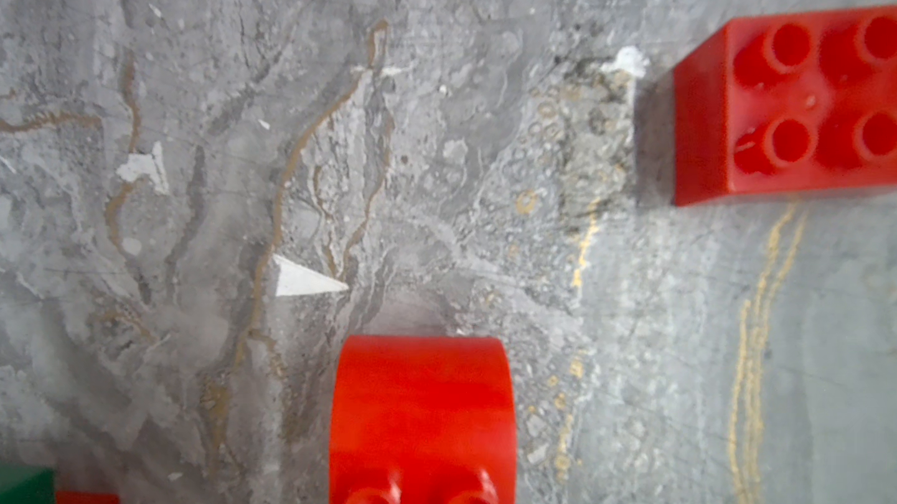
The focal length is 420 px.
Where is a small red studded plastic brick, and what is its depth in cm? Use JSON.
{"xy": [421, 434], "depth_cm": 7.1}
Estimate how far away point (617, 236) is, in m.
0.103
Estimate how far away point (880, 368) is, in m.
0.102
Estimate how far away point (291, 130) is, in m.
0.105
